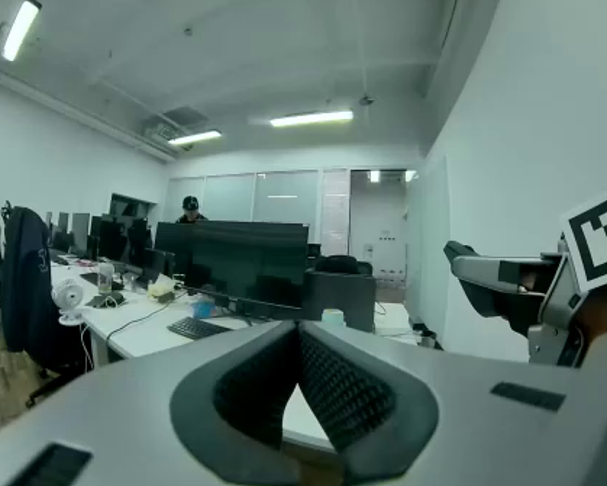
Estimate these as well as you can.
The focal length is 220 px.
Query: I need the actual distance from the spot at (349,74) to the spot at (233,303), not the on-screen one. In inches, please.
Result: roughly 160 in
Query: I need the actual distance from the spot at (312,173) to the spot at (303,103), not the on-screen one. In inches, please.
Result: roughly 64 in
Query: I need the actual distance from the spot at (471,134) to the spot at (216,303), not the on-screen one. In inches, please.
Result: roughly 106 in
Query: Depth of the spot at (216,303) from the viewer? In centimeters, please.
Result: 133 cm, roughly.
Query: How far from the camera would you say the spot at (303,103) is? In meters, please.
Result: 4.15 m, roughly.
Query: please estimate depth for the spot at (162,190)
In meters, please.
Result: About 5.59 m from the camera.
